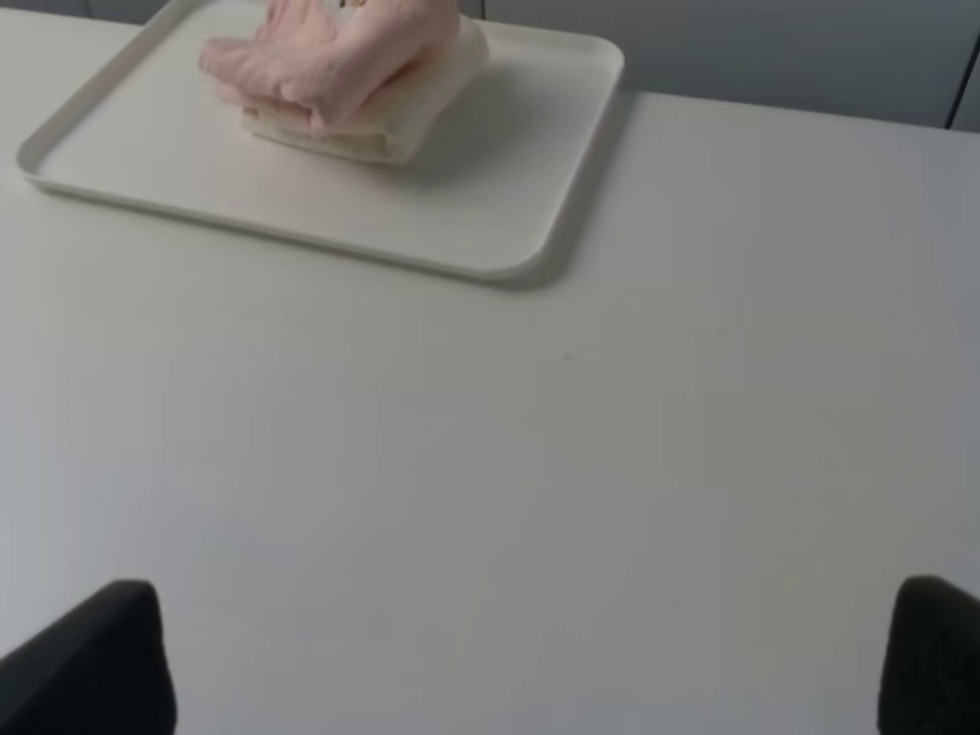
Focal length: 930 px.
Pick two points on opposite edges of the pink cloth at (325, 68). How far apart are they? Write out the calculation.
True size ≈ 13.4 cm
Edge pixels: (202, 68), (408, 68)
Apparent size = 408 - 202 = 206 px
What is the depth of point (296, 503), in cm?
45.3
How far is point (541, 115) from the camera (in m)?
0.652
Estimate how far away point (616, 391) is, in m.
0.491
